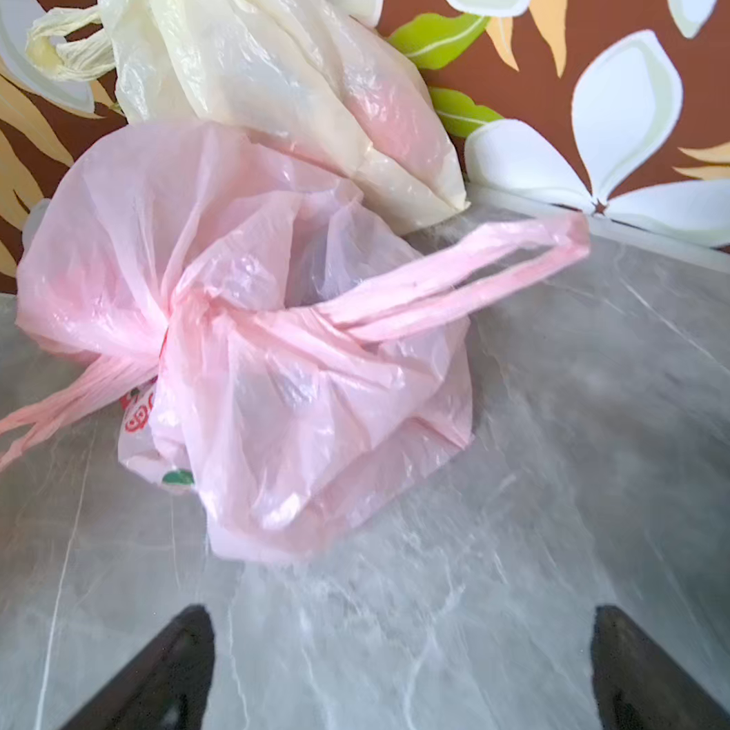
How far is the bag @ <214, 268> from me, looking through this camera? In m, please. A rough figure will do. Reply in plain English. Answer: In this image, the depth of the bag @ <214, 268> is roughly 0.22 m.
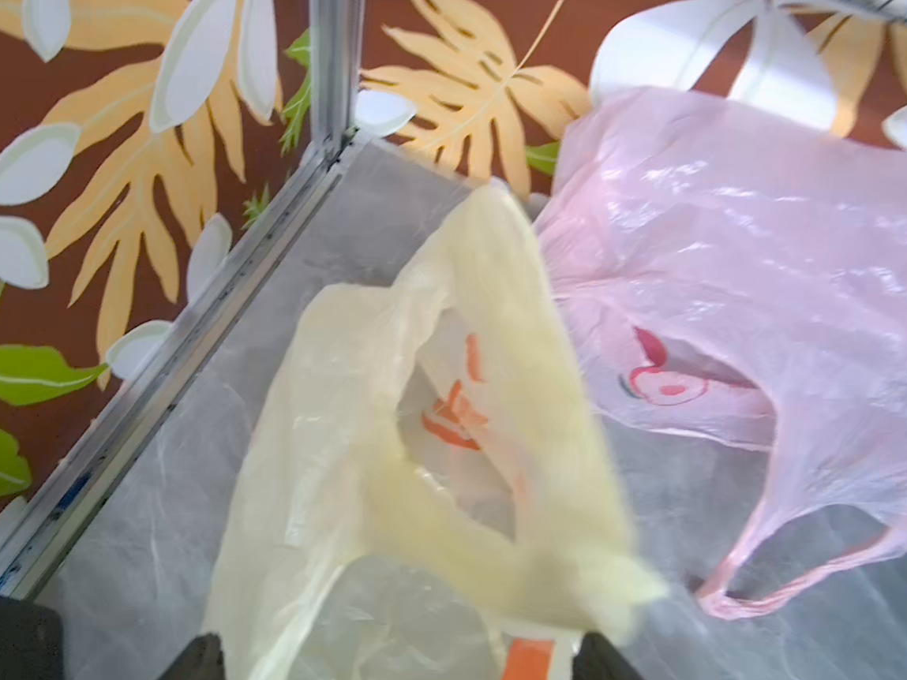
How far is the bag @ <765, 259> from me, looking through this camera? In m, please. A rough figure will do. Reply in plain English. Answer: In this image, the depth of the bag @ <765, 259> is roughly 0.38 m.
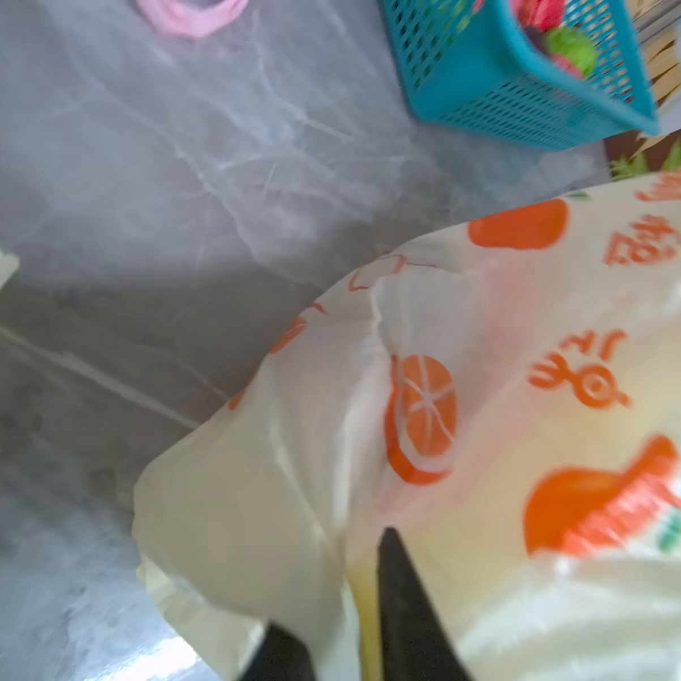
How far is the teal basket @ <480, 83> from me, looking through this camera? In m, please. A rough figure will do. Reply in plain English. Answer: In this image, the depth of the teal basket @ <480, 83> is roughly 0.27 m.
